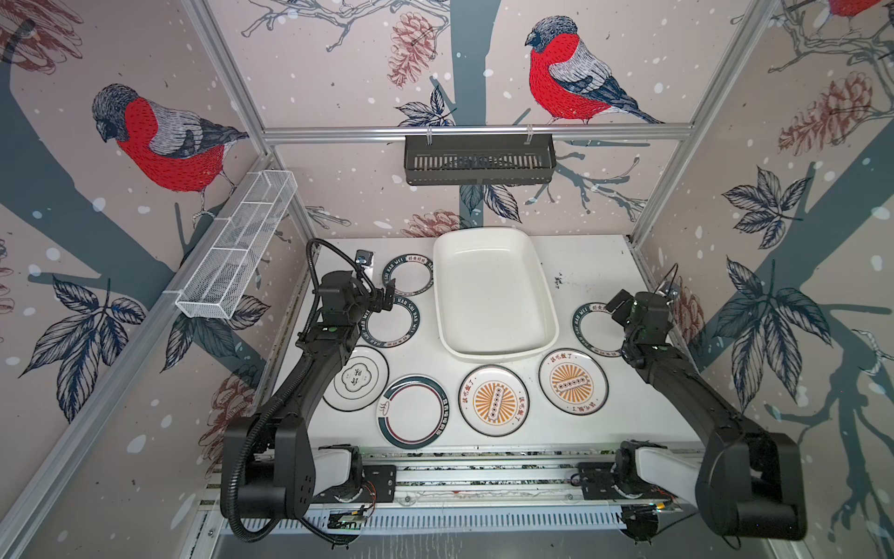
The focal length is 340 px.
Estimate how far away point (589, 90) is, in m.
0.893
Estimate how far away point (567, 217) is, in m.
1.216
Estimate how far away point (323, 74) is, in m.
0.854
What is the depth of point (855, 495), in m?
0.581
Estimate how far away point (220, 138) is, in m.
0.819
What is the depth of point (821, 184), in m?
0.603
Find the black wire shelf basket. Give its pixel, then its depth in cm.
(448, 160), 95.7 cm
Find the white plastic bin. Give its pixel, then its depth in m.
(495, 301), 1.053 m
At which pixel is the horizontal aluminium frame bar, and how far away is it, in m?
(524, 133), 0.922 m
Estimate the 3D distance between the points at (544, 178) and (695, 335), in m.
0.624
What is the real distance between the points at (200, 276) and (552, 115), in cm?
94.0
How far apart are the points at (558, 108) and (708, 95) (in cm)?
36.8
